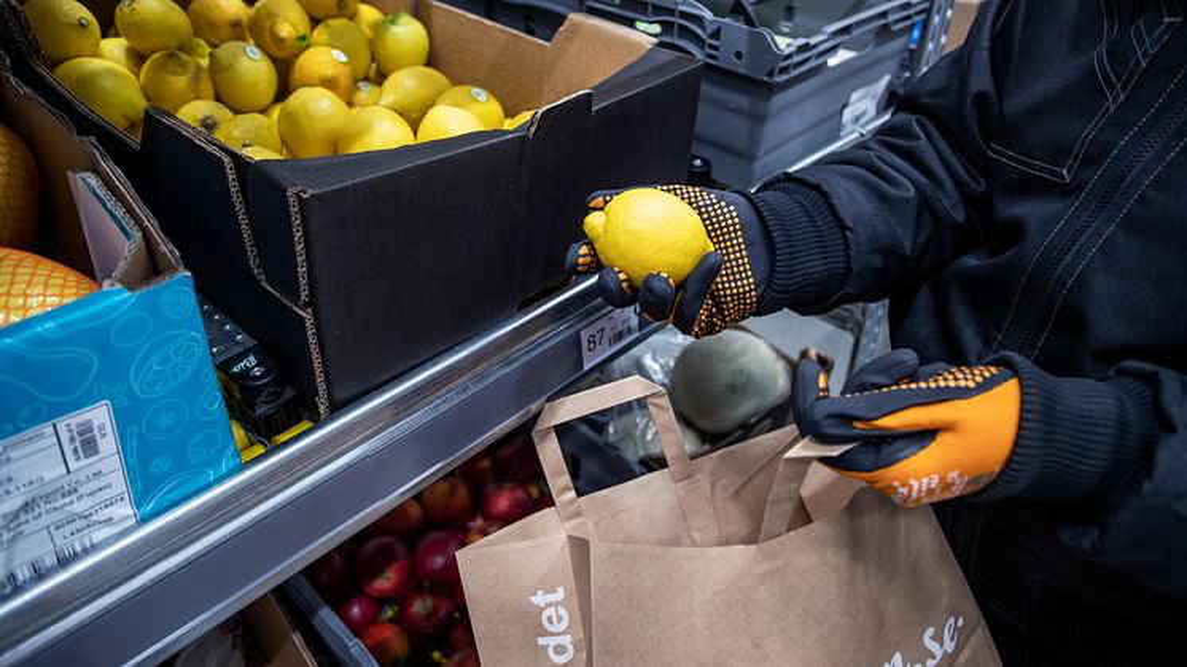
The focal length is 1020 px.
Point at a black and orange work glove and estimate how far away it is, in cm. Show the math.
Position in the image: (914, 424)
Endpoints: (796, 413), (1017, 435)
Span in pixels = sqrt((1017 - 796)**2 + (435 - 413)**2) = 222 px
Actual span ~ 14.8 cm
Depth = focal length * actual span / span in pixels = 1020 * 14.8 / 222 = 68.0 cm
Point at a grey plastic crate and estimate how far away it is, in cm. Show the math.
Position in the image: (791, 112)
Endpoints: (692, 150), (902, 67)
Span in pixels = sqrt((902 - 692)**2 + (150 - 67)**2) = 226 px
Actual span ~ 24.1 cm
Depth = focal length * actual span / span in pixels = 1020 * 24.1 / 226 = 108.8 cm
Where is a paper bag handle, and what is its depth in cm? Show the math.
Position in the image: (599, 405)
Endpoints: (540, 460), (673, 413)
Span in pixels = sqrt((673 - 540)**2 + (460 - 413)**2) = 141 px
Actual span ~ 11.2 cm
Depth = focal length * actual span / span in pixels = 1020 * 11.2 / 141 = 81.0 cm
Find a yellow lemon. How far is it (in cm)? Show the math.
Position in the image: (648, 234)
Endpoints: (584, 223), (712, 247)
Span in pixels = sqrt((712 - 584)**2 + (247 - 223)**2) = 130 px
Actual span ~ 9.7 cm
Depth = focal length * actual span / span in pixels = 1020 * 9.7 / 130 = 76.1 cm
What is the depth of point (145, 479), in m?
0.62
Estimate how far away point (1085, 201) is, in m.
0.75
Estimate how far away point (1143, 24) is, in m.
0.74
